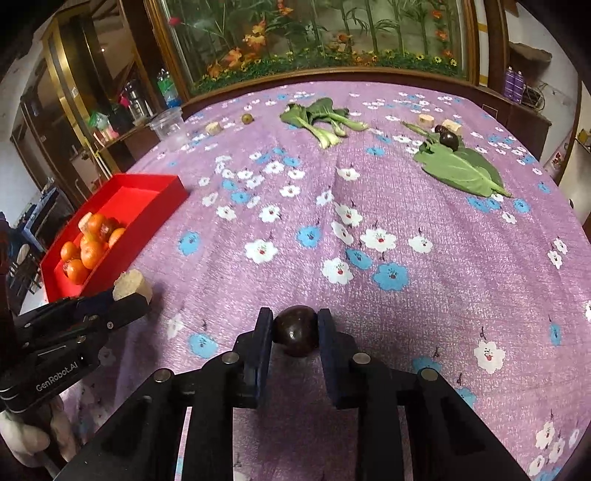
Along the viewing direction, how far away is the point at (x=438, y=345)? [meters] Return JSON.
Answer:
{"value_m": 0.110}
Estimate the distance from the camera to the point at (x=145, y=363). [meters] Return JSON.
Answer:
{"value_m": 0.134}
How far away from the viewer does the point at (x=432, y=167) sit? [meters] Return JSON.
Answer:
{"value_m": 0.206}
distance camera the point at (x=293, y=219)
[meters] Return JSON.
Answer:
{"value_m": 0.197}
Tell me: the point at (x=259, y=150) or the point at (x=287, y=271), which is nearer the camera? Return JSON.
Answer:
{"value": "point at (x=287, y=271)"}
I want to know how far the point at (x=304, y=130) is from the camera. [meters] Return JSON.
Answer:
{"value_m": 0.312}
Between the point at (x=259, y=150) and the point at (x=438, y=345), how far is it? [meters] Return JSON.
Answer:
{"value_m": 0.309}
